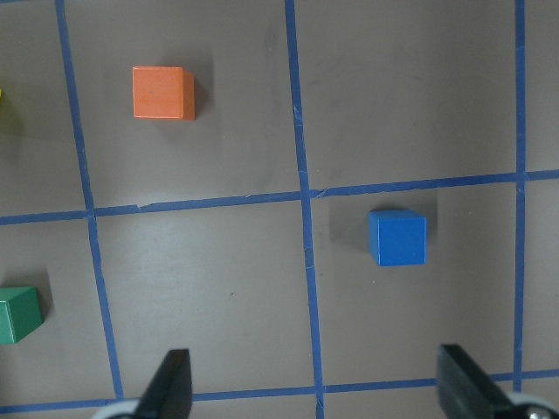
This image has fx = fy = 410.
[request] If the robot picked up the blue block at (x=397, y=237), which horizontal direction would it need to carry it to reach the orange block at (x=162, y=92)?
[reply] left
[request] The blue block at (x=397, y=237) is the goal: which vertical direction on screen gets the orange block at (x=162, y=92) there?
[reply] down
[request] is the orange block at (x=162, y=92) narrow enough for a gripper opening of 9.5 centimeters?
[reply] yes
